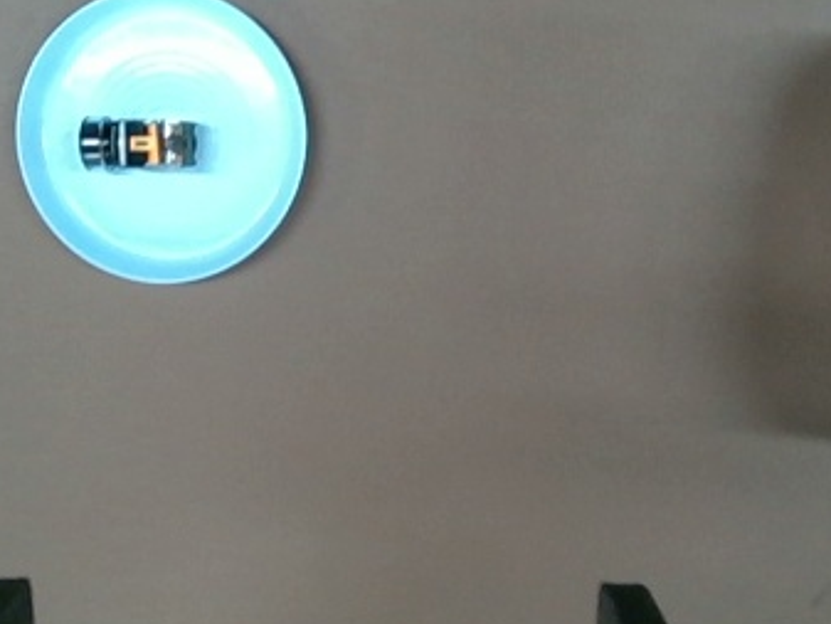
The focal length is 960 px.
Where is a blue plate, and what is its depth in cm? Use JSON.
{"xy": [156, 53], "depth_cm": 60.1}
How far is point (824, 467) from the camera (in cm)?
62.3
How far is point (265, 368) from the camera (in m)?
0.63
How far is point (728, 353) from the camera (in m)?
0.62
